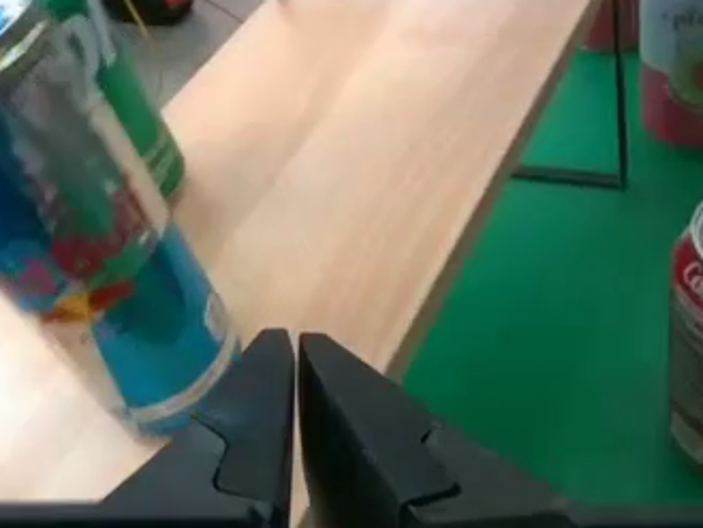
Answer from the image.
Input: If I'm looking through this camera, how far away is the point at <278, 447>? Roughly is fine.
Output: 68 mm.
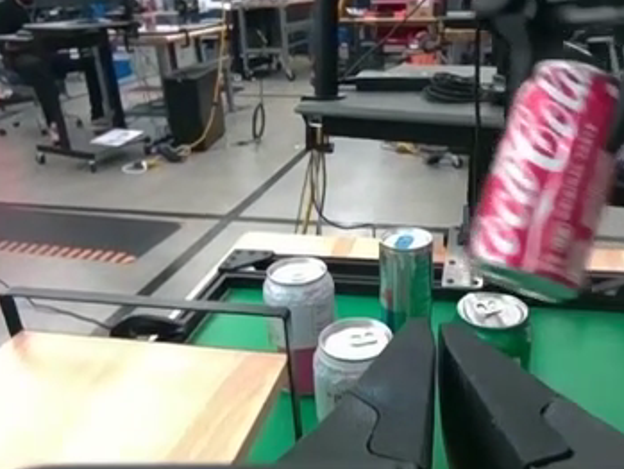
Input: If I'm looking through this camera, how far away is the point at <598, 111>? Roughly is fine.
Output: 288 mm.
